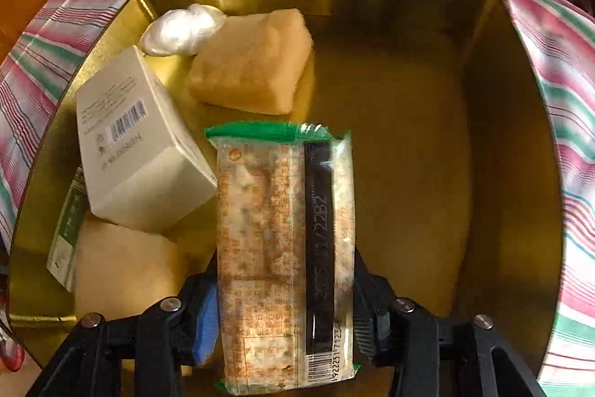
- Which lies at the greater depth: the gold tin or the green-edged snack packet?
- the gold tin
- From the camera, how far is the white box in mm?
- 107 millimetres
- Is the green-edged snack packet small enough across to fit a 30 millimetres opening? (yes/no)
- no
